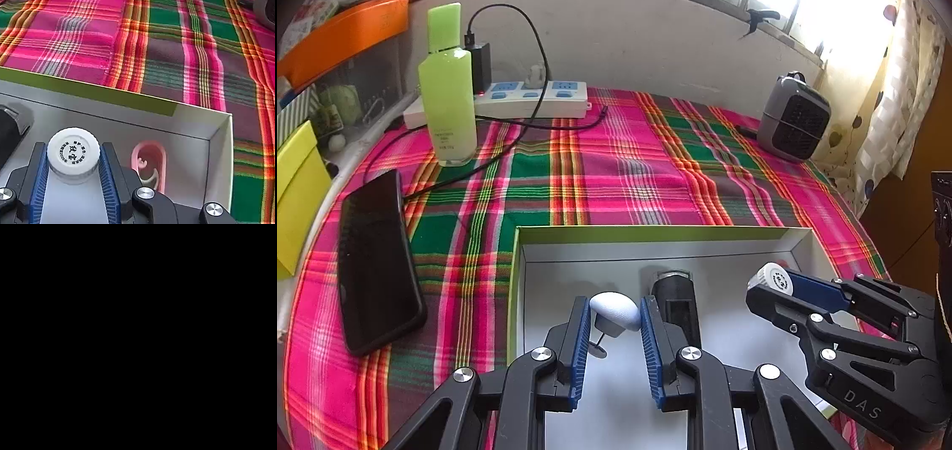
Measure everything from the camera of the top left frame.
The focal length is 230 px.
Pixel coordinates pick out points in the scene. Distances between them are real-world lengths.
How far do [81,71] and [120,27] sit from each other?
0.07 metres

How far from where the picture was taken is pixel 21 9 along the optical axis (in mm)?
243

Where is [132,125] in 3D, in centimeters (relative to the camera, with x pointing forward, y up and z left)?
(16.9, -0.9, 0.4)

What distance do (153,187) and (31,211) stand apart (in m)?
0.08

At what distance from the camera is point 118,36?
224 mm

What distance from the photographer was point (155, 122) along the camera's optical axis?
0.530ft

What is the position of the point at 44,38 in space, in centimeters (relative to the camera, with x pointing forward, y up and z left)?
(21.5, 7.6, 9.4)

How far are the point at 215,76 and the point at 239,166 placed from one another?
0.09 meters

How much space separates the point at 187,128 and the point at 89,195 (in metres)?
0.08

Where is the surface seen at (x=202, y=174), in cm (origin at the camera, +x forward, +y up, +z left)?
(15.4, -4.4, -4.7)

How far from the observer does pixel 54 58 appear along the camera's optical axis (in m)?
0.20

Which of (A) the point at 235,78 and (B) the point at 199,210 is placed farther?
(A) the point at 235,78

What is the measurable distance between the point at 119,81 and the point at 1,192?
138mm

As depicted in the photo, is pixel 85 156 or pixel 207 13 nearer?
pixel 85 156

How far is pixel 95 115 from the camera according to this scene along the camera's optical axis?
0.17m

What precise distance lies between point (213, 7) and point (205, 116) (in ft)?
0.68

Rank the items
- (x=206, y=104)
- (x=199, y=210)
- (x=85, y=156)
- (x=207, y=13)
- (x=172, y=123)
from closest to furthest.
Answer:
(x=199, y=210) < (x=85, y=156) < (x=172, y=123) < (x=206, y=104) < (x=207, y=13)

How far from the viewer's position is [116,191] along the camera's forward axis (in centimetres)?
8.3

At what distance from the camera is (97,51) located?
0.689 feet

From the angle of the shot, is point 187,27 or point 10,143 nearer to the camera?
point 10,143

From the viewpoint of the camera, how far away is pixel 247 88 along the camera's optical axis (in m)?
0.21

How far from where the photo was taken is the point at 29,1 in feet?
0.84

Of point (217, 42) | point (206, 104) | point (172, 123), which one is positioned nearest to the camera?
point (172, 123)
